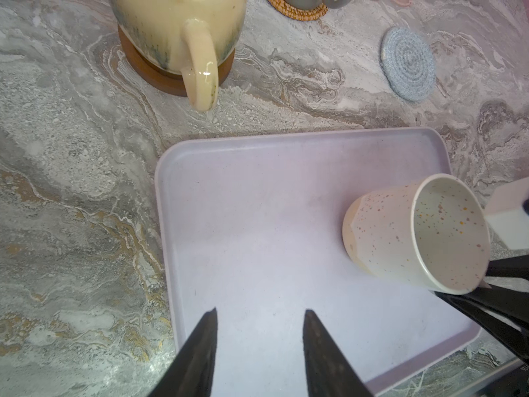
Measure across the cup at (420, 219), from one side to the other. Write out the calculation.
Actual size ≈ 8.7 cm
Opposite edges: (405, 282), (432, 175)
Size in the image = √((432 − 405)² + (282 − 175)²) = 110 px
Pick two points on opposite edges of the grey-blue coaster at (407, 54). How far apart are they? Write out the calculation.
Actual size ≈ 10.9 cm
Opposite edges: (392, 27), (424, 98)
Size in the image = √((424 − 392)² + (98 − 27)²) = 78 px
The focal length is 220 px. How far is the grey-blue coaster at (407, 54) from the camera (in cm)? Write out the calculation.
Depth = focal length × actual size ÷ size in the image = 220 × 10.9 ÷ 78 = 30.7 cm
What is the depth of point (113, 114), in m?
0.202
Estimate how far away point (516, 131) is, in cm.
40.4
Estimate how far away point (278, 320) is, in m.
0.222
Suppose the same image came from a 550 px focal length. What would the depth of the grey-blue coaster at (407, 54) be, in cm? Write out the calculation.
Depth = focal length × actual size ÷ size in the image = 550 × 10.9 ÷ 78 = 76.9 cm
